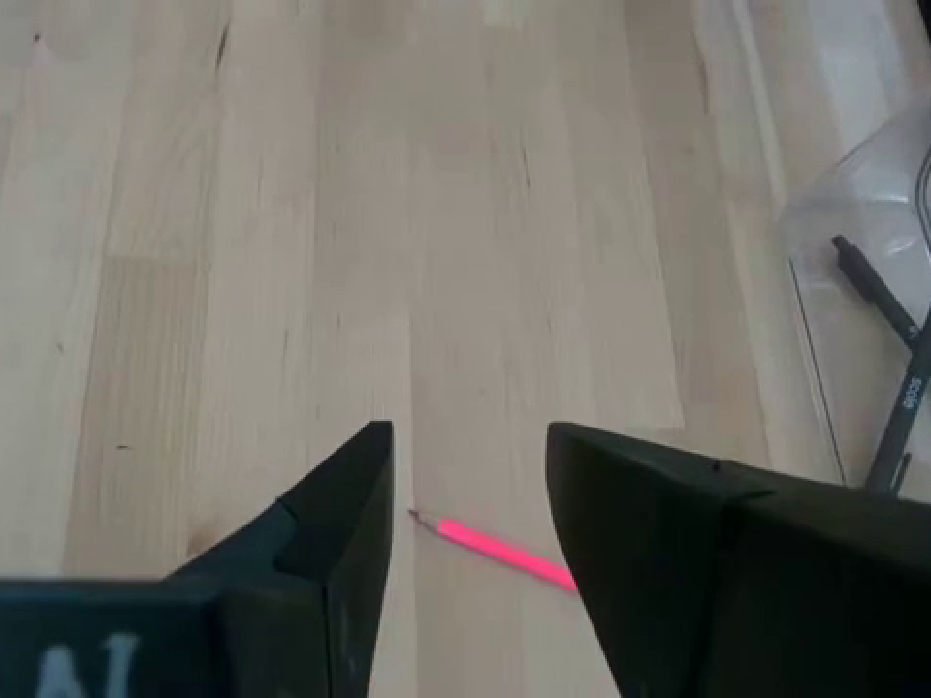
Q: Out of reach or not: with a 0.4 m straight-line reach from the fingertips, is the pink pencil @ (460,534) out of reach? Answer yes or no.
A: No.
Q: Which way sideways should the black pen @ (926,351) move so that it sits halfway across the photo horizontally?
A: Left.
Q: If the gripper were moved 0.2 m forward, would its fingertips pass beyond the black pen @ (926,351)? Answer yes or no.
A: No.
